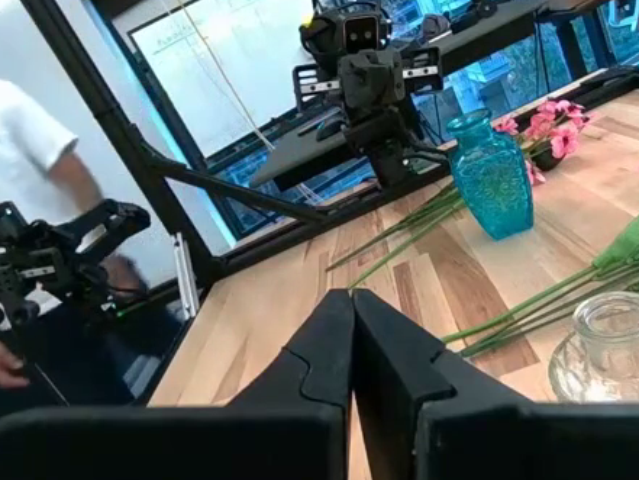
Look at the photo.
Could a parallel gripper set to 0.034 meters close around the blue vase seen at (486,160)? no
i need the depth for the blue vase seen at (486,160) 45 centimeters
